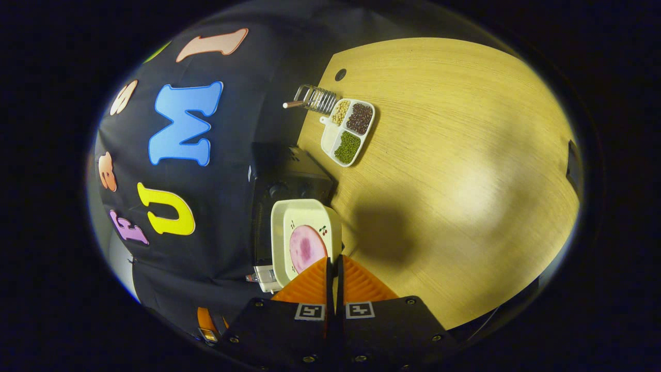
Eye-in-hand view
How far into the scene is the oven at column 286, row 175, counting from the camera? Report lengths in centimeters. That's 31.3 centimeters.
Of the two, the spot at column 244, row 239 and the table at column 465, row 181, which is closest to the camera? The table at column 465, row 181 is nearer.
Would the spot at column 371, row 242 be farther from the viewpoint than the spot at column 462, row 199? Yes.
In this image, which is closer: the spot at column 311, row 227 or the spot at column 300, row 182? The spot at column 311, row 227, it seems.
